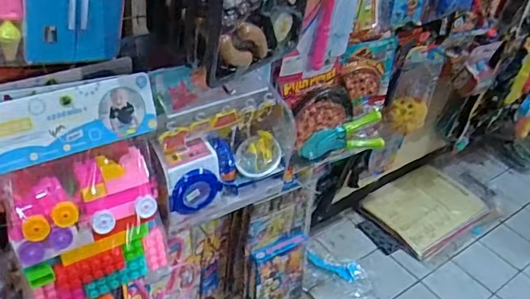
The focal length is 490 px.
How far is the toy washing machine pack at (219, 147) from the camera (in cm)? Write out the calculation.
Endpoints: (184, 65), (184, 228)
Physical size ≈ 25.2 cm
Apparent size = 228 - 65 = 163 px
Distance from the camera = focal length × physical size / apparent size = 490 × 25.2 / 163 = 75.8 cm
